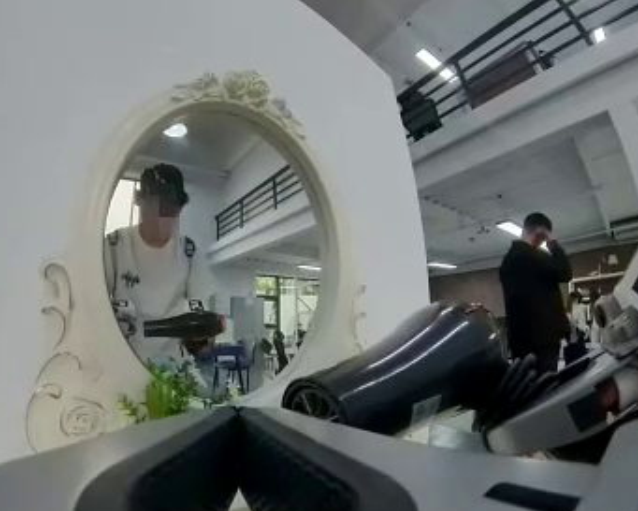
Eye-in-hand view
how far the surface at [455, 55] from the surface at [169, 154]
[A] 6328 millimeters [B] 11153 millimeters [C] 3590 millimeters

[C] 3590 millimeters

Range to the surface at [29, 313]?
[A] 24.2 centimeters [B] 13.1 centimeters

[A] 24.2 centimeters

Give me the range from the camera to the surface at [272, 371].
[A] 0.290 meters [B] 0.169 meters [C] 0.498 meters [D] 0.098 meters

[C] 0.498 meters

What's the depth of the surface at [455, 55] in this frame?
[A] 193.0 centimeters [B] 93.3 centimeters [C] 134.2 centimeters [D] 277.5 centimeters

[D] 277.5 centimeters

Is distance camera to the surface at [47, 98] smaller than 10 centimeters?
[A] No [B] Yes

[A] No

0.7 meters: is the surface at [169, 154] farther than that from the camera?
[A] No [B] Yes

[A] No

